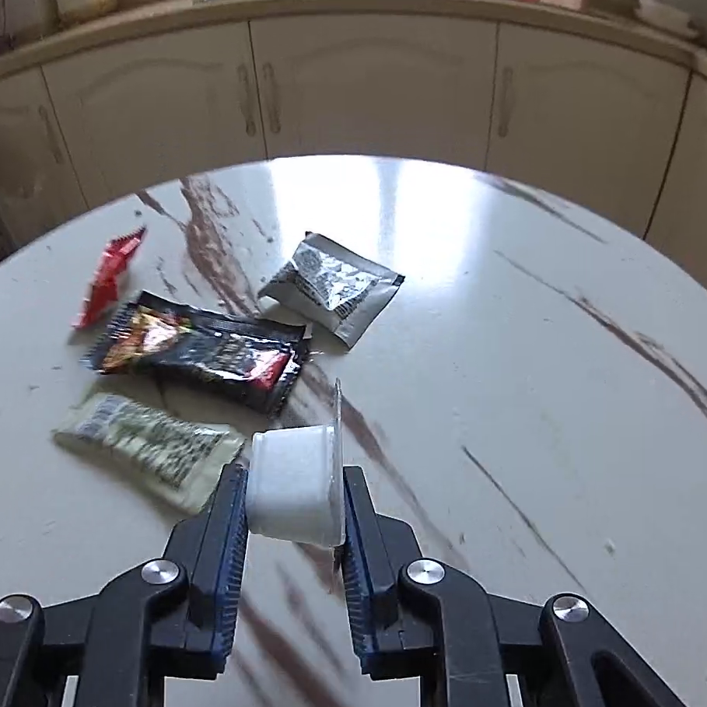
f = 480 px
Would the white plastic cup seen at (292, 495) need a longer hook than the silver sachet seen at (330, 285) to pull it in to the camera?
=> no
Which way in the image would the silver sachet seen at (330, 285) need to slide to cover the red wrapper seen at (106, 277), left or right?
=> left
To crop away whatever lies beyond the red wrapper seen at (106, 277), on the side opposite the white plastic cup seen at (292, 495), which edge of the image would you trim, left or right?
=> left
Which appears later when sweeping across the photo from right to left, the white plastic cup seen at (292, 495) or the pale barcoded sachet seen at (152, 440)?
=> the pale barcoded sachet
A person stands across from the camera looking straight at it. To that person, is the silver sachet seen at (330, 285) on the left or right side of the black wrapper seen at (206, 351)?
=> left
